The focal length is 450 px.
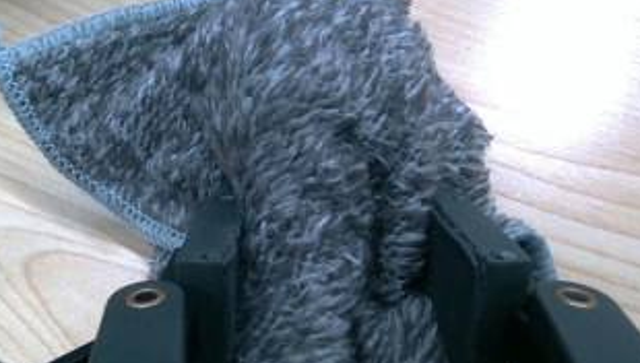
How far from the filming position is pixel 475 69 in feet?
0.55

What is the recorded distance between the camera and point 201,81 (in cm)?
9.9

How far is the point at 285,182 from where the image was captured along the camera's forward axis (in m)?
0.08

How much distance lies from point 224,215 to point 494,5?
0.16m

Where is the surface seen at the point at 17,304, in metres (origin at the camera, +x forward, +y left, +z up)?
(0.108, 0.076, -0.031)

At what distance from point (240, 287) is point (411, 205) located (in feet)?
0.12

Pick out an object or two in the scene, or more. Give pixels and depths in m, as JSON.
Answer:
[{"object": "bunched grey cloth", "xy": [304, 122], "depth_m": 0.082}]

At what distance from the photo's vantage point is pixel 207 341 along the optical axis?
69mm

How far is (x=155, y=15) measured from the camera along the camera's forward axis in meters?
0.11

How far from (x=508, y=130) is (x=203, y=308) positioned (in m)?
0.12

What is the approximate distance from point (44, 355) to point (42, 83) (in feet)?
0.21

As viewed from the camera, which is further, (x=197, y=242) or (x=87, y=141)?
(x=87, y=141)

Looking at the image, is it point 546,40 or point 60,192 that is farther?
point 546,40

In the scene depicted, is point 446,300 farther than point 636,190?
No

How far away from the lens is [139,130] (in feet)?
0.34

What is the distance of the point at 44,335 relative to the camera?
4.08 inches

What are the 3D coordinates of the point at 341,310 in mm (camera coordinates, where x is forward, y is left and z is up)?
(77, -4, -22)

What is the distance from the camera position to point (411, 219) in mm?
86
